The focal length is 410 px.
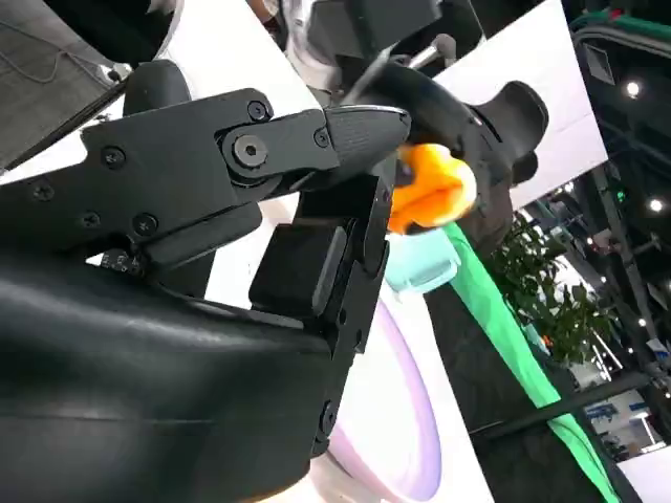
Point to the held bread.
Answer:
(430, 189)

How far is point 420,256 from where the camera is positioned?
1.726 feet

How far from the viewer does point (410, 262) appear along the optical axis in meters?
0.527
